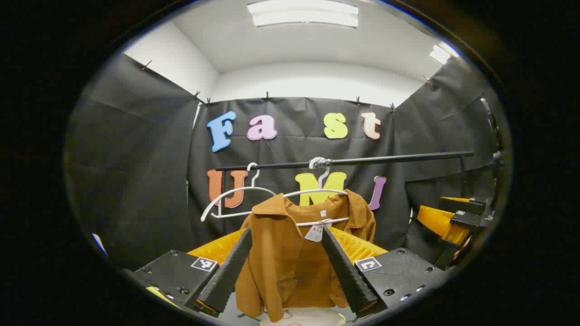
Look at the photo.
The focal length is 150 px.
hey which is further back, the surface at (380, 194) or the surface at (305, 275)
Answer: The surface at (380, 194) lies farther out.
What depth does the camera see the surface at (390, 182) at?
Answer: I'd say 81.7cm.
Estimate the camera's range to the surface at (390, 153).
Answer: The camera is 83.2cm from the surface at (390, 153).
